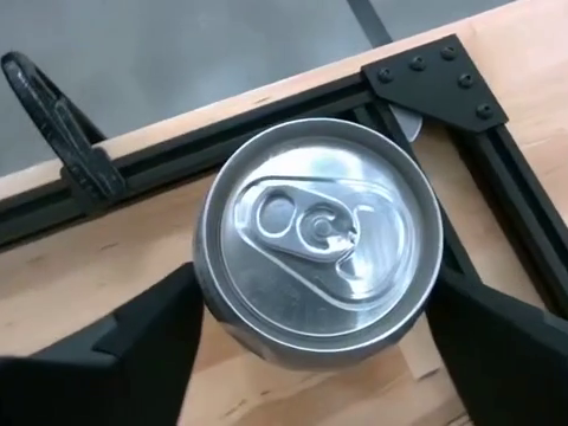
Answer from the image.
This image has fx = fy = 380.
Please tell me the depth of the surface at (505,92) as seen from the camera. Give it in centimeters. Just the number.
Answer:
22.8
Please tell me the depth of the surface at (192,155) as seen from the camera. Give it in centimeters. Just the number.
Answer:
20.5
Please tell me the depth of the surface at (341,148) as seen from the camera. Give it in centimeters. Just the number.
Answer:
9.8
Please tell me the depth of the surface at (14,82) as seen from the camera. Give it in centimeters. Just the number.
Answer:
17.9
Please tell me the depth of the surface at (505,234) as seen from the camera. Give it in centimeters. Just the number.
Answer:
20.6
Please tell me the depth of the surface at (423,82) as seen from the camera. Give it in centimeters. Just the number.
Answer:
21.2
